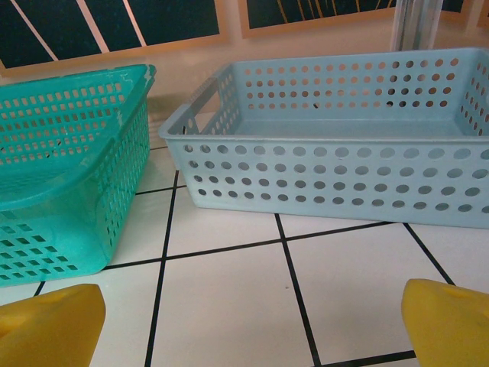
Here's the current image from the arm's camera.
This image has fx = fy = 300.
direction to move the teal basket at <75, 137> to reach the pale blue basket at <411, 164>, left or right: right
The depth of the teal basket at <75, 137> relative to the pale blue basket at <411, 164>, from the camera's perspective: farther.
